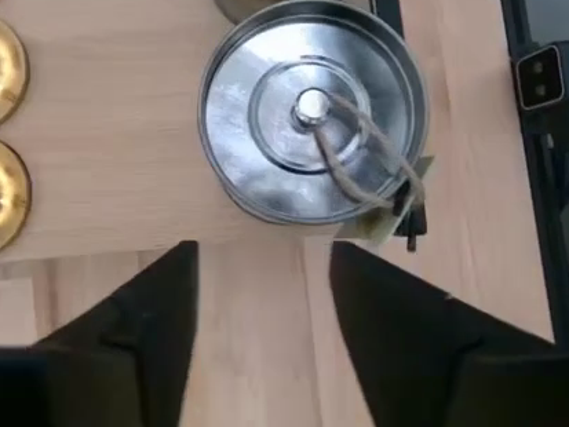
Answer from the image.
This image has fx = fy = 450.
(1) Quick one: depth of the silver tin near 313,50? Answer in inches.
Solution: 5.9
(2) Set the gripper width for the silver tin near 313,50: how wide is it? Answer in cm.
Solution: 7.6
